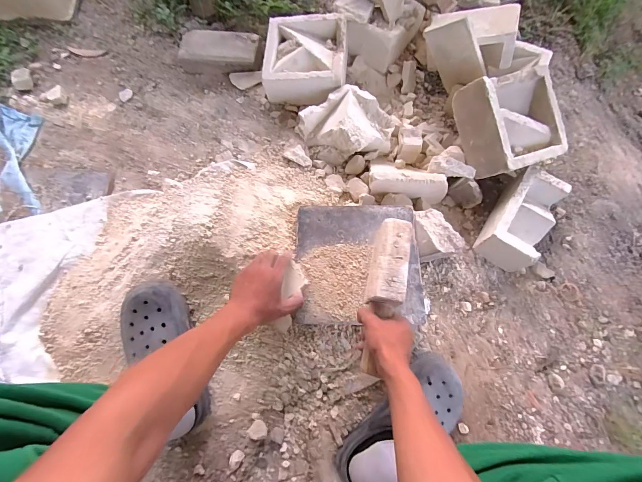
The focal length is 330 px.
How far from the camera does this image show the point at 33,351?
2.089 feet

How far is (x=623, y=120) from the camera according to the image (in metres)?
0.968

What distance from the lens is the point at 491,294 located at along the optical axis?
0.711 metres

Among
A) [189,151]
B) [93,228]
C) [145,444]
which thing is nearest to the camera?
[145,444]

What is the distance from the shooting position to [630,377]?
2.104ft

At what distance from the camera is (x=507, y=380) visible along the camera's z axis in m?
0.645

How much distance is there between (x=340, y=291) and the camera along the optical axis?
63.1cm

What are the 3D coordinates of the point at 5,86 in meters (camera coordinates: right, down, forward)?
(-0.844, -0.413, 0.870)

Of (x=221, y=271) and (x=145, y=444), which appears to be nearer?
(x=145, y=444)

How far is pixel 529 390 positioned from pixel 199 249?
0.687 metres

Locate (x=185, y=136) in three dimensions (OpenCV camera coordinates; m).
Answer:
(-0.349, -0.268, 0.837)

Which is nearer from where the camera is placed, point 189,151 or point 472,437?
point 472,437

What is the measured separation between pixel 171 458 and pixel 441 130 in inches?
36.36

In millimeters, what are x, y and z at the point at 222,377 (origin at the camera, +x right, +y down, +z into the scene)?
(-185, 258, 618)

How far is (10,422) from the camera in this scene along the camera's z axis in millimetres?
263

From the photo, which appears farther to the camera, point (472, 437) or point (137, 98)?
point (137, 98)

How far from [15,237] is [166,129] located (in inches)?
16.04

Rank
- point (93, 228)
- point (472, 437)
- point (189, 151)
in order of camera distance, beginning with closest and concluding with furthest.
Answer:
point (472, 437) < point (93, 228) < point (189, 151)

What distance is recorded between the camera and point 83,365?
0.616 m

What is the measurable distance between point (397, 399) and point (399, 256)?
209 millimetres

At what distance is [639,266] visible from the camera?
2.393ft

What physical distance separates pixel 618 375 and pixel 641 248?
1.000 feet

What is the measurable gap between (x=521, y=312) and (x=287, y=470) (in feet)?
1.830
